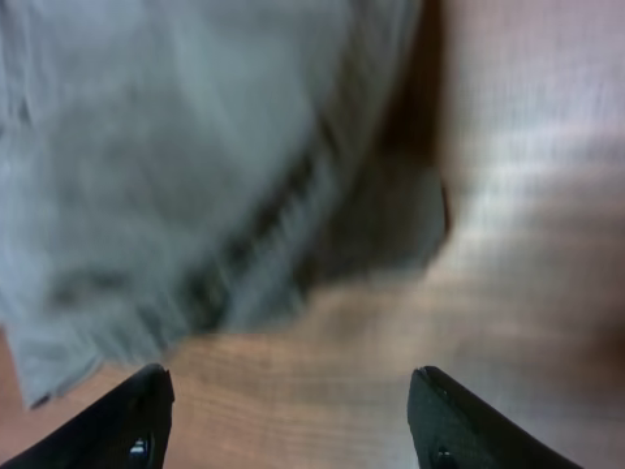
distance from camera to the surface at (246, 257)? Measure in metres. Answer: Somewhere near 0.159 metres.
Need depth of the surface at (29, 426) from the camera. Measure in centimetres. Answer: 24.8 centimetres or so.
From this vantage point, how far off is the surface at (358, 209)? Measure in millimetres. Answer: Approximately 139 millimetres.
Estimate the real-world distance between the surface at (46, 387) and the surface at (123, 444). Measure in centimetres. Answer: It comes to 20.3 centimetres.
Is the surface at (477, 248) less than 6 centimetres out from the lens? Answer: No
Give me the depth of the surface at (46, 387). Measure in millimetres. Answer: Around 228 millimetres.
